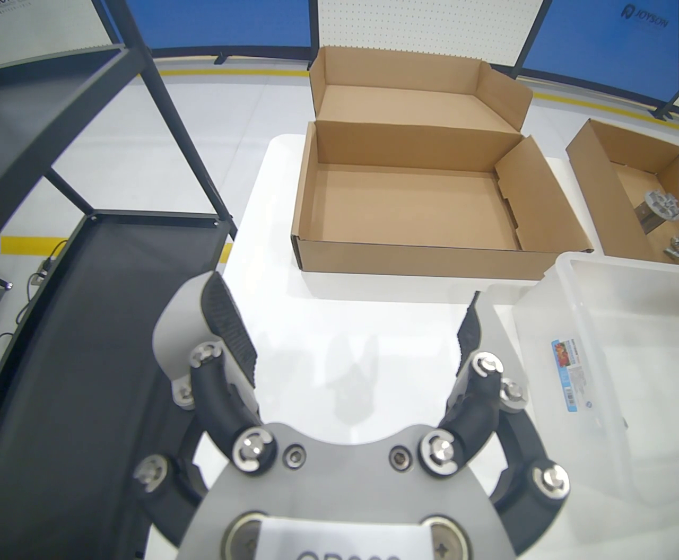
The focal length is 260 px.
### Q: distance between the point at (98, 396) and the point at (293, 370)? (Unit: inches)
roughly 17 inches

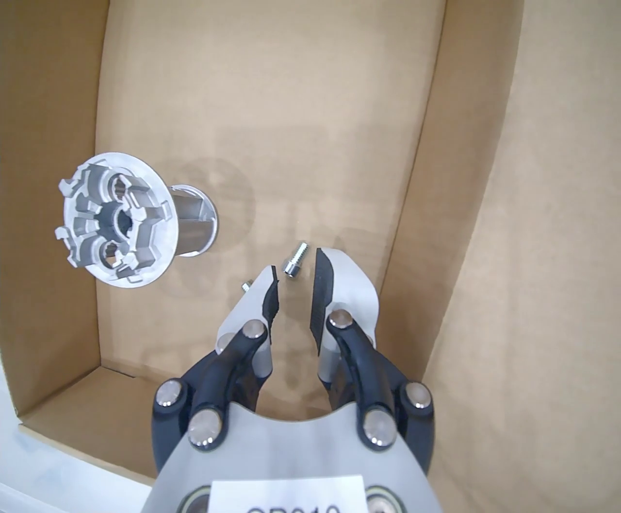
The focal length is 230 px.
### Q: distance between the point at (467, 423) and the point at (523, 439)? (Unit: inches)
roughly 1 inch

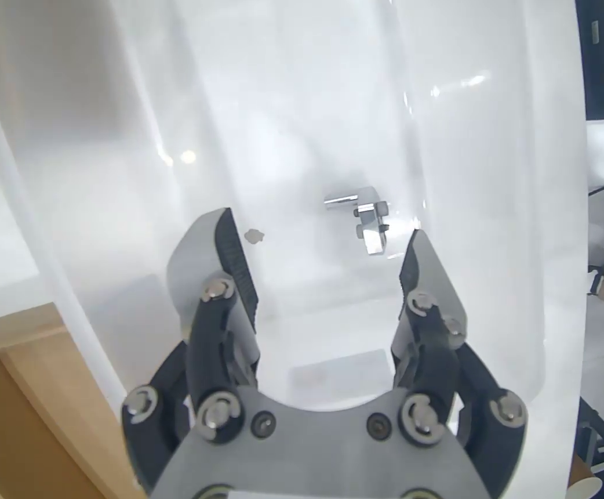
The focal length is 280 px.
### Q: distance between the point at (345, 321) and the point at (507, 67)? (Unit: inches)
roughly 8 inches

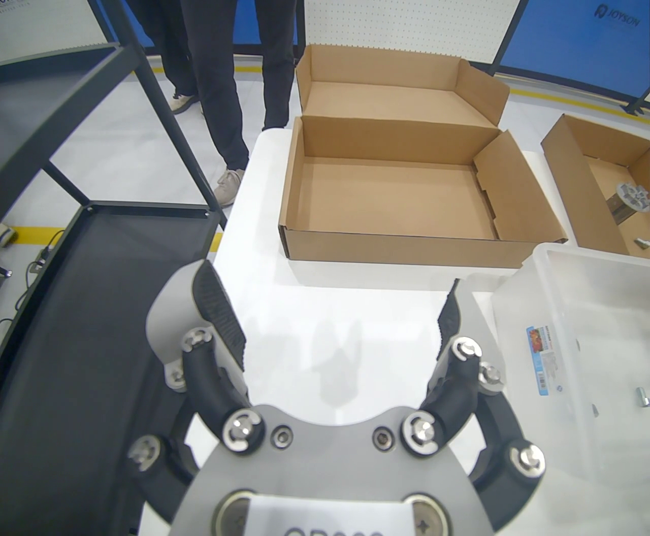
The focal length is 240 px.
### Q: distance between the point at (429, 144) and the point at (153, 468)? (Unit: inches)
roughly 18 inches

